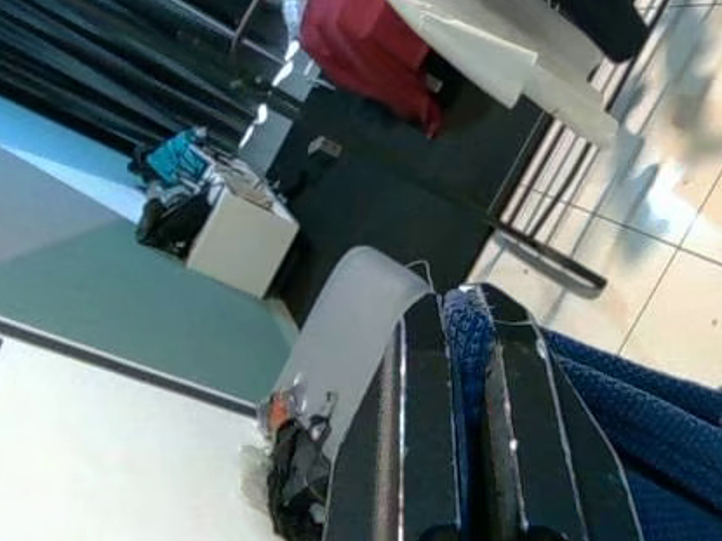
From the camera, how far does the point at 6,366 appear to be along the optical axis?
1.54 m

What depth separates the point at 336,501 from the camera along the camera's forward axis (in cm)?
7.4

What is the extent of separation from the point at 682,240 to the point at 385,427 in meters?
1.41

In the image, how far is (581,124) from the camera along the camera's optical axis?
4.890ft

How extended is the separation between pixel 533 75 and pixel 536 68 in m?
0.02

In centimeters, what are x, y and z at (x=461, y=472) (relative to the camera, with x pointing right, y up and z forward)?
(1.0, -2.0, 7.1)

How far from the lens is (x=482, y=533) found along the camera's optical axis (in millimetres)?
73

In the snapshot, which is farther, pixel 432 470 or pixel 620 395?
pixel 620 395

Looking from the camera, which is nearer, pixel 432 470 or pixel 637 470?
pixel 432 470

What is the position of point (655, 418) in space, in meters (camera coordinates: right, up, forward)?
(0.040, -0.020, 0.096)

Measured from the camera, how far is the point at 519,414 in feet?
0.25

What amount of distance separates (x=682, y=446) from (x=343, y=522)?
5.1 centimetres

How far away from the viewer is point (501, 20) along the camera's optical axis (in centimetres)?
134.5

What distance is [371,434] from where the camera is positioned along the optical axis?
0.256 feet

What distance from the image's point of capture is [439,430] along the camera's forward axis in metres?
0.07

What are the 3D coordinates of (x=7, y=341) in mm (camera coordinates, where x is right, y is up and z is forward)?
(-781, -155, 1635)

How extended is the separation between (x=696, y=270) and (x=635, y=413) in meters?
1.33

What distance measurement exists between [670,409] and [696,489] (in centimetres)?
1.1

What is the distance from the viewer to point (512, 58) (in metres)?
1.34
